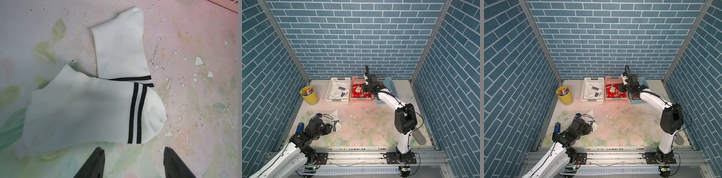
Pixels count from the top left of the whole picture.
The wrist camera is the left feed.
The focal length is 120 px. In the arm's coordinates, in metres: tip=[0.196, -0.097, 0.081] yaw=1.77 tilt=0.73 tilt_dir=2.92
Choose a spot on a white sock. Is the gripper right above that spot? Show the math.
White sock: at (87, 110)
Where the gripper would land: (116, 131)
Gap right in the image ≈ -0.037 m
Gap up in the image ≈ 0.025 m
Image right, in the arm's axes = (cos(yaw), sin(yaw)) = (cos(1.77), sin(1.77)) = (-0.198, 0.980)
Image up, in the arm's axes = (-sin(yaw), cos(yaw)) = (-0.980, -0.198)
Move = gap right × image right + gap up × image up = -0.037 × (-0.198, 0.980) + 0.025 × (-0.980, -0.198) = (-0.017, -0.041) m
New position = tip + move = (0.196, -0.097) + (-0.017, -0.041) = (0.179, -0.138) m
Distance to move = √((-0.017)² + (-0.041)²) = 0.044 m
Lined up (within 0.02 m)? 0.044 ≥ 0.02, so no
